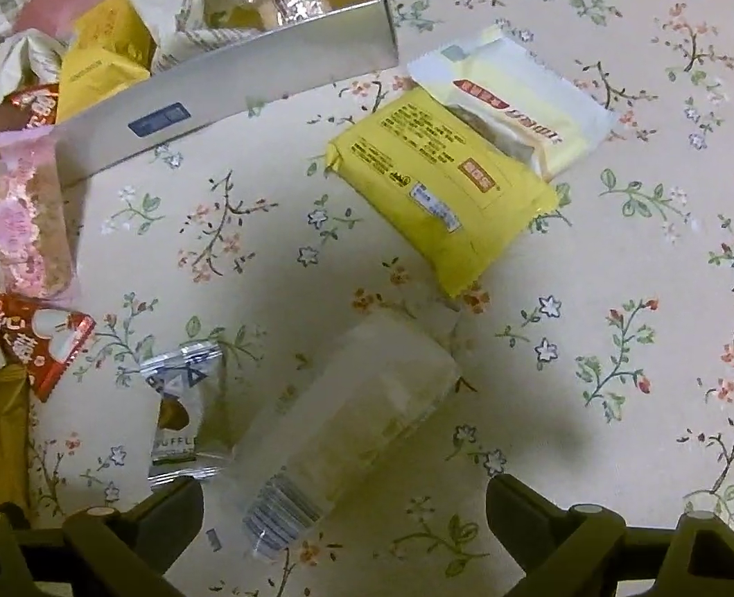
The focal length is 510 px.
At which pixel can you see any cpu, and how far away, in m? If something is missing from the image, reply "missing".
missing

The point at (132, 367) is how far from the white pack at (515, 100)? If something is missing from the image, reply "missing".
0.212 metres

